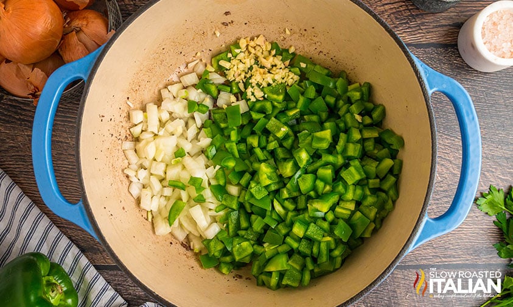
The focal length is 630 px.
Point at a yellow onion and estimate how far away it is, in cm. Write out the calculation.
Position in the image: (83, 34)
Edge pixels: (62, 57), (101, 14)
Size in pixels = √((101 − 62)² + (57 − 14)²) = 58 px
Real size ≈ 4.8 cm
Depth = focal length × real size ÷ size in pixels = 630 × 4.8 ÷ 58 = 52.1 cm
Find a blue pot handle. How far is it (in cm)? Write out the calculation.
Position in the image: (467, 155)
Edge pixels: (452, 229), (456, 81)
Size in pixels = √((456 − 452)² + (229 − 81)²) = 148 px
Real size ≈ 11.3 cm
Depth = focal length × real size ÷ size in pixels = 630 × 11.3 ÷ 148 = 48.1 cm
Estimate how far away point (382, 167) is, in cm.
52.2
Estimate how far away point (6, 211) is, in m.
0.58
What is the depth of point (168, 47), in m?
0.56
